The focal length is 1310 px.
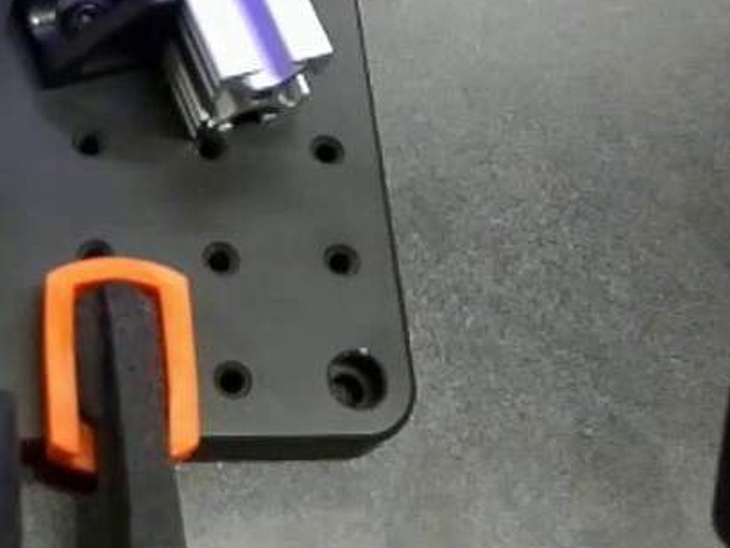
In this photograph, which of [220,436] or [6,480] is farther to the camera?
[220,436]

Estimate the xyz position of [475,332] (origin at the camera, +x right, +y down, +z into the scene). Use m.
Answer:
(0.023, 0.012, 0.289)

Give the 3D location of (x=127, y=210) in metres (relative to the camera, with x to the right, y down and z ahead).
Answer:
(-0.047, -0.013, 0.258)

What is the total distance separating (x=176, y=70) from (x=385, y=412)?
81mm

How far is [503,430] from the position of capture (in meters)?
0.281

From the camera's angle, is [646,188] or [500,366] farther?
[646,188]

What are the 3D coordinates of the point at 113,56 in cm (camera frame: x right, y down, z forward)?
(-5.1, -4.5, 26.3)

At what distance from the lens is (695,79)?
13.29 inches

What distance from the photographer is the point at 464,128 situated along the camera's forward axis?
0.309 metres

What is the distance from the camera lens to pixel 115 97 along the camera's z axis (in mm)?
267

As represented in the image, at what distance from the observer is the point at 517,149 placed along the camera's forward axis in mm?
312

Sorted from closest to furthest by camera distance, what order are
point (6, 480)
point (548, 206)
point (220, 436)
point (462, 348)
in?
point (6, 480), point (220, 436), point (462, 348), point (548, 206)

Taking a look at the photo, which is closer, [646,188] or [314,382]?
[314,382]

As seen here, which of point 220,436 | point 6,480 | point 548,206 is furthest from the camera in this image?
point 548,206

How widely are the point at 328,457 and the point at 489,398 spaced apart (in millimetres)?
39

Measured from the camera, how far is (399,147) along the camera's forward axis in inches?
11.86

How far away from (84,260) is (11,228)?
1.9 centimetres

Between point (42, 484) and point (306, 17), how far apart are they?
10.4 centimetres

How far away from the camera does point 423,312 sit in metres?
0.286

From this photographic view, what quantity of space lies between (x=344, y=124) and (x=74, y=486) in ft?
0.316

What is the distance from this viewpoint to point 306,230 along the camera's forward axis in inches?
10.61

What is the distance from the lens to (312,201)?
273 mm
